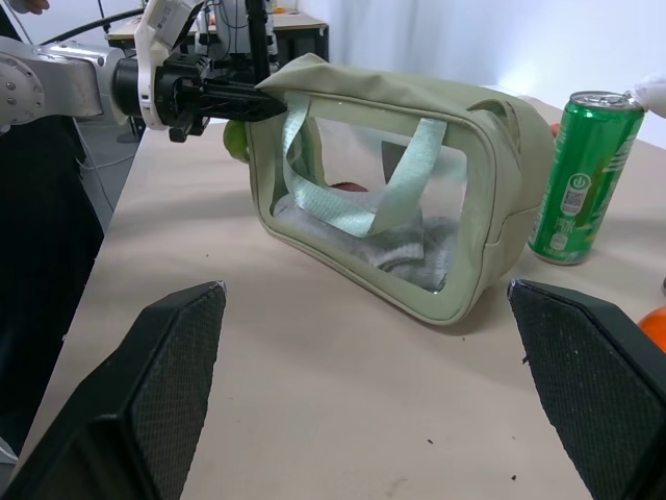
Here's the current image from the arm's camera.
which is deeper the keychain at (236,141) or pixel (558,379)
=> Between the keychain at (236,141) and pixel (558,379), the object deeper in the scene is the keychain at (236,141).
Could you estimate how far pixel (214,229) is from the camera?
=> From the viewpoint of this photo, pixel (214,229) is 431 millimeters away.
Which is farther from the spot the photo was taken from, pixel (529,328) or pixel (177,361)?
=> Out of pixel (529,328) and pixel (177,361), the one further from the camera is pixel (529,328).
